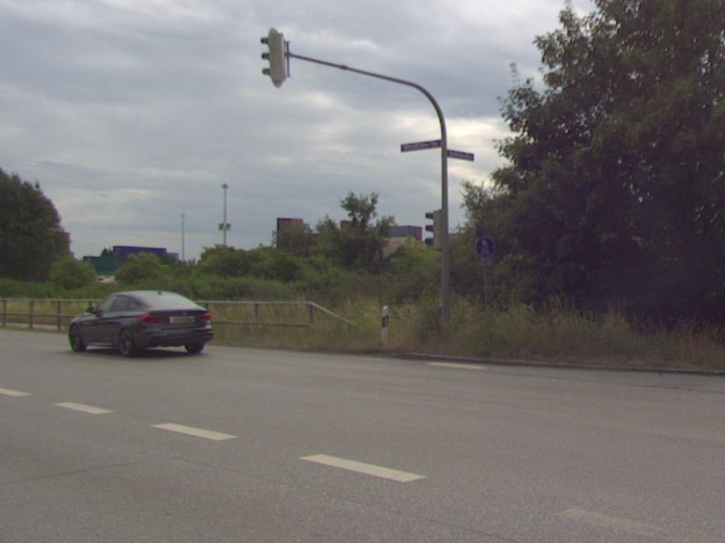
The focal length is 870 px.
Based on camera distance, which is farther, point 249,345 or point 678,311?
point 249,345

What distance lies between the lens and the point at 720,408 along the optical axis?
10.3 metres

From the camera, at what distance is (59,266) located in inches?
3377

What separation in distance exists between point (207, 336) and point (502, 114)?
354 inches

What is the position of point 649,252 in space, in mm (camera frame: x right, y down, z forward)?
(7255, -463, 21078)

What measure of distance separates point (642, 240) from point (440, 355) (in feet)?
24.6

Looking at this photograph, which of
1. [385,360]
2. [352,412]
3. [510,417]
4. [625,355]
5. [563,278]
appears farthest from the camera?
[563,278]

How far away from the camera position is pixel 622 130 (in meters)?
18.4

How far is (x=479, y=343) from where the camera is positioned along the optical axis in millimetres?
17650

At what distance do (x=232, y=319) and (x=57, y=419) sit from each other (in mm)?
9292

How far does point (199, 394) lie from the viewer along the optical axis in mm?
13343

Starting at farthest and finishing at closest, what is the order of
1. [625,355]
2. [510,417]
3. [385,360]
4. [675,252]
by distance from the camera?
[675,252]
[385,360]
[625,355]
[510,417]

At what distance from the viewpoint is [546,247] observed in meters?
24.2

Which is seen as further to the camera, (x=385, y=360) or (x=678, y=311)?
(x=678, y=311)

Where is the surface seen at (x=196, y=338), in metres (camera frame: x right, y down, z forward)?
(-3.46, 1.41, 19.53)

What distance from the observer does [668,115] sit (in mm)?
17719

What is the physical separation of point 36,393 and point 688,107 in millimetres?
13785

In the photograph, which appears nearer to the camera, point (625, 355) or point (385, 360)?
point (625, 355)

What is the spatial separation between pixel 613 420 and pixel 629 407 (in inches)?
52.3

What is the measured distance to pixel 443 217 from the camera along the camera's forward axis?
19.3 m

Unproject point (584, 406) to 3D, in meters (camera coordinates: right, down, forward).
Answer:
(2.89, 1.71, 10.96)

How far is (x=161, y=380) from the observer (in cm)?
1571

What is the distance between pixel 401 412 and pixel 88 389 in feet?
20.7
